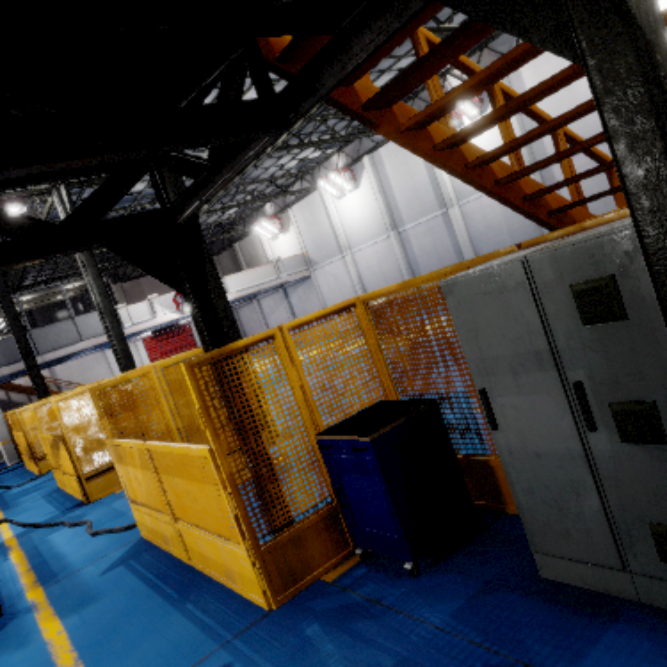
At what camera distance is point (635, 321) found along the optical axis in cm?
292

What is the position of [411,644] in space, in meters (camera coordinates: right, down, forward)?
(0.51, 2.07, 3.79)

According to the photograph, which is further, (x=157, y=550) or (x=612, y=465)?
(x=157, y=550)

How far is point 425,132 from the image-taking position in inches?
180

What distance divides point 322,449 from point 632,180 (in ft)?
11.7

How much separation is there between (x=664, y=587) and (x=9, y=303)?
24.1 meters

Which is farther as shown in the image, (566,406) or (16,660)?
(16,660)

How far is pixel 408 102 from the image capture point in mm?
25028

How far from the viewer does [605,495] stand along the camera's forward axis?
3426 millimetres

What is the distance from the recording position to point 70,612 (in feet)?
20.6

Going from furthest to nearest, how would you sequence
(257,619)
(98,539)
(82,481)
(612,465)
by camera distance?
(82,481)
(98,539)
(257,619)
(612,465)

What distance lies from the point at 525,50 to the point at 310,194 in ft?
97.0

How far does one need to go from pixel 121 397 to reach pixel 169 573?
2.84 metres

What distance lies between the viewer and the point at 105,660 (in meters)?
4.95

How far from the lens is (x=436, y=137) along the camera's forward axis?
15.2ft

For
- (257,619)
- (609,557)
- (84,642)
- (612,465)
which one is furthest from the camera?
(84,642)

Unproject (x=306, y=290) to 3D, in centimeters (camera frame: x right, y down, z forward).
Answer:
(-175, -272, 3604)

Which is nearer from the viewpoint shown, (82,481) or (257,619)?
(257,619)

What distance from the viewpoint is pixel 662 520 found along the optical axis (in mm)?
3161

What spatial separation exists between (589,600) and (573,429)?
1.16 m

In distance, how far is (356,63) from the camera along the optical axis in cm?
282

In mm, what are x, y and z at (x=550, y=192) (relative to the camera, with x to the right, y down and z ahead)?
(1944, -1268, 5200)

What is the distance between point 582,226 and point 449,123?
1.58 meters
